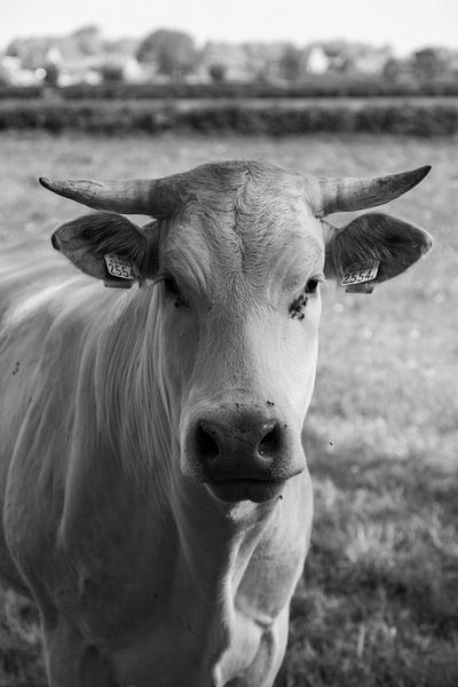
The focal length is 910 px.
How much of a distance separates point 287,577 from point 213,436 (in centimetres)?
111

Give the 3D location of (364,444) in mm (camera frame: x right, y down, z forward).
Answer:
(862, 644, 5785)

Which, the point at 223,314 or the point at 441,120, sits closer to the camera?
the point at 223,314

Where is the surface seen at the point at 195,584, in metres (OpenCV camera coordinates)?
(-0.10, 0.75, 2.82)

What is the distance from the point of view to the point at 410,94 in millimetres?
21422

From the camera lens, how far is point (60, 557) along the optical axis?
9.61ft

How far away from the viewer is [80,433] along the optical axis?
2.97 meters

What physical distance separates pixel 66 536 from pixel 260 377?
106cm

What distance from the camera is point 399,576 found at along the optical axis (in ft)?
14.3

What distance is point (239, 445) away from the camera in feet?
6.94

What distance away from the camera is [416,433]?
6008 millimetres

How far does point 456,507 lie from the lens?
5043mm

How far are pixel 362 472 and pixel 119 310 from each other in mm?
2798

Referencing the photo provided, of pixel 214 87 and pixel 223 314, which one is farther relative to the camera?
pixel 214 87

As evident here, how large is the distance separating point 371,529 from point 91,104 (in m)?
16.8

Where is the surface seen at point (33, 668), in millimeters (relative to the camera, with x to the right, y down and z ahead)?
(-828, 1377, 3861)

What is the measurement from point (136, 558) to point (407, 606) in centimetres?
184

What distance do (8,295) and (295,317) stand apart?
6.91 feet

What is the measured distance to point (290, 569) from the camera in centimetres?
305

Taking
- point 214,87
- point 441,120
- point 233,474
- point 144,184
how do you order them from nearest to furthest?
point 233,474 → point 144,184 → point 441,120 → point 214,87

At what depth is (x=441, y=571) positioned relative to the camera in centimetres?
443

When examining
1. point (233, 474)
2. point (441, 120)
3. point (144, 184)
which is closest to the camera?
point (233, 474)

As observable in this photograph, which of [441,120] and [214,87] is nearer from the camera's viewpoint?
[441,120]
